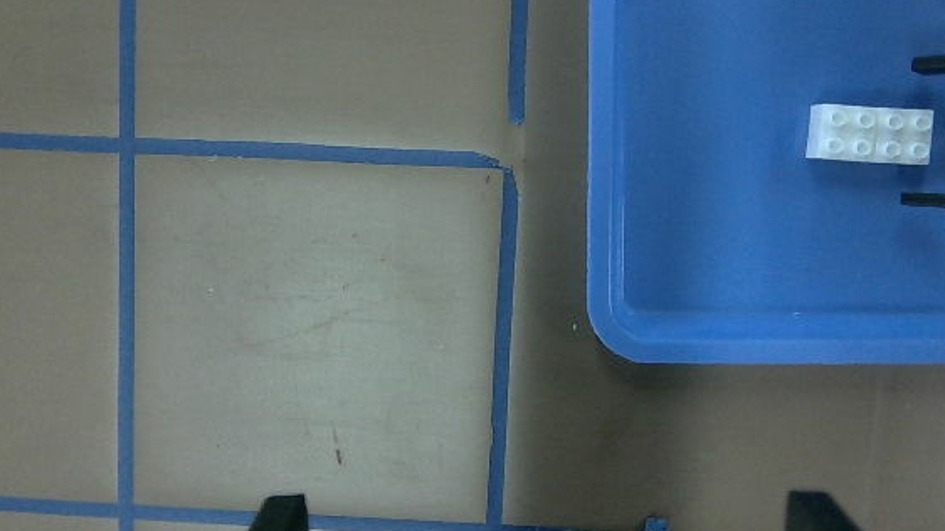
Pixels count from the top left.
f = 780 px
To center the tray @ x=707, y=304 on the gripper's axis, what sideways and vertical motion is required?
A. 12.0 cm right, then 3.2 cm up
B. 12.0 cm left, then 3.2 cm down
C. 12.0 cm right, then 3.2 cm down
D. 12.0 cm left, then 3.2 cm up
C.
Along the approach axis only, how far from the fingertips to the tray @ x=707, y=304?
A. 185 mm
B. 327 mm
B.
